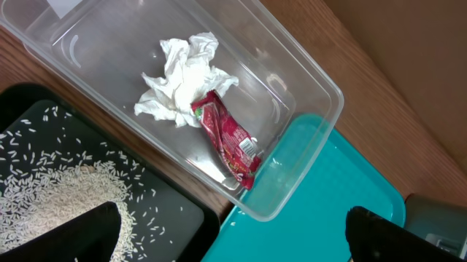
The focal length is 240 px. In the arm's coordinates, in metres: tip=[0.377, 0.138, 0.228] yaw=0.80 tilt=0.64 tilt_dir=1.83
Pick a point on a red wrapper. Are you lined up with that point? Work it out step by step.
Red wrapper: pixel (230, 139)
Where the gripper would land if it went straight down: (169, 170)
Error right in the picture ≈ 0.073 m
Error up in the picture ≈ 0.042 m
Picture right, in the arm's axes = (cos(yaw), sin(yaw)) = (cos(0.80), sin(0.80)) = (0.697, 0.717)
Picture up, in the arm's axes = (-sin(yaw), cos(yaw)) = (-0.717, 0.697)
Move = error right * picture right + error up * picture up = 0.073 * (0.697, 0.717) + 0.042 * (-0.717, 0.697) = (0.021, 0.082) m
Goal = tip + move = (0.377, 0.138) + (0.021, 0.082) = (0.398, 0.220) m
Distance to move = sqrt(0.021^2 + 0.082^2) = 0.085 m
Lined up (within 0.02 m)? 0.085 >= 0.02, so no
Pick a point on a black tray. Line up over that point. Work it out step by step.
Black tray: pixel (26, 98)
Where the gripper would land if it went straight down: (169, 170)
Error right in the picture ≈ -0.157 m
Error up in the picture ≈ 0.080 m
Picture right, in the arm's axes = (cos(yaw), sin(yaw)) = (cos(0.80), sin(0.80)) = (0.697, 0.717)
Picture up, in the arm's axes = (-sin(yaw), cos(yaw)) = (-0.717, 0.697)
Move = error right * picture right + error up * picture up = -0.157 * (0.697, 0.717) + 0.080 * (-0.717, 0.697) = (-0.167, -0.057) m
Goal = tip + move = (0.377, 0.138) + (-0.167, -0.057) = (0.210, 0.081) m
Distance to move = sqrt((-0.167)^2 + (-0.057)^2) = 0.176 m
Lined up before the move (within 0.02 m)? 0.176 >= 0.02, so no
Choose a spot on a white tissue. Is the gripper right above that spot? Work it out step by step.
White tissue: pixel (192, 79)
Where the gripper would land if it went straight down: (169, 170)
Error right in the picture ≈ 0.016 m
Error up in the picture ≈ 0.108 m
Picture right, in the arm's axes = (cos(yaw), sin(yaw)) = (cos(0.80), sin(0.80)) = (0.697, 0.717)
Picture up, in the arm's axes = (-sin(yaw), cos(yaw)) = (-0.717, 0.697)
Move = error right * picture right + error up * picture up = 0.016 * (0.697, 0.717) + 0.108 * (-0.717, 0.697) = (-0.066, 0.087) m
Goal = tip + move = (0.377, 0.138) + (-0.066, 0.087) = (0.311, 0.225) m
Distance to move = sqrt((-0.066)^2 + 0.087^2) = 0.109 m
Lined up (within 0.02 m)? 0.109 >= 0.02, so no
